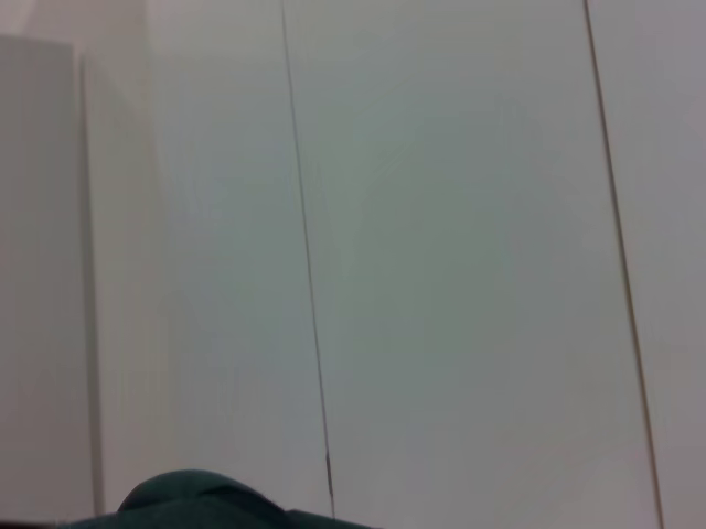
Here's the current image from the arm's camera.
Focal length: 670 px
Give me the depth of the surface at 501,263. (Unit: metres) Roughly 0.494 m.
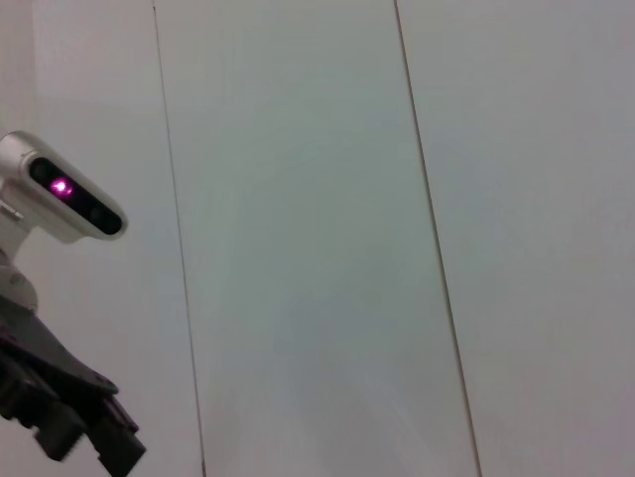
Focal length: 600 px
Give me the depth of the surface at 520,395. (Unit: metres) Roughly 0.438 m.
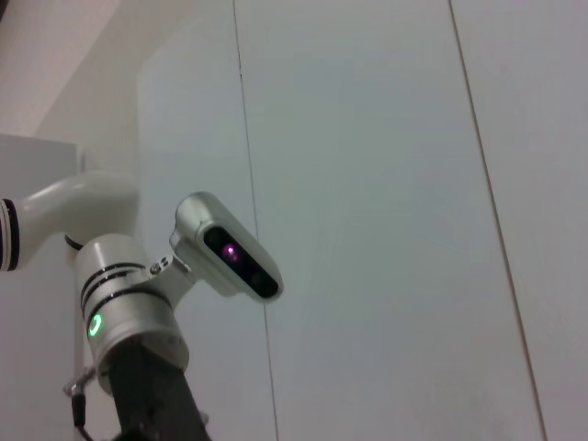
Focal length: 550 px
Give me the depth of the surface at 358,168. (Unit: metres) Roughly 0.599 m.
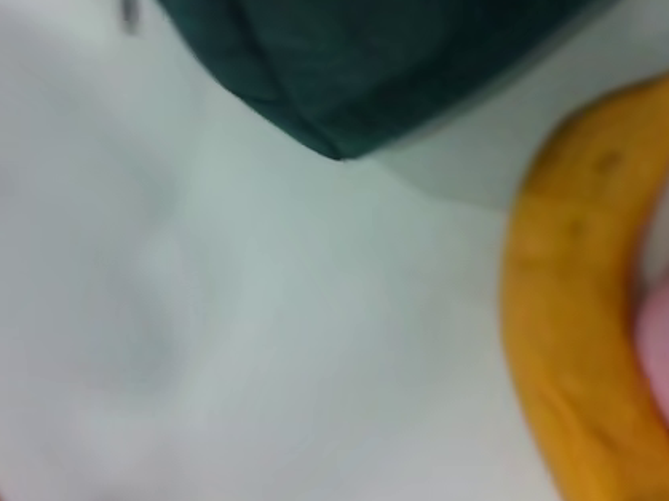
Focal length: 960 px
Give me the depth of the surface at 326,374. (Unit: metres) Roughly 0.306 m.
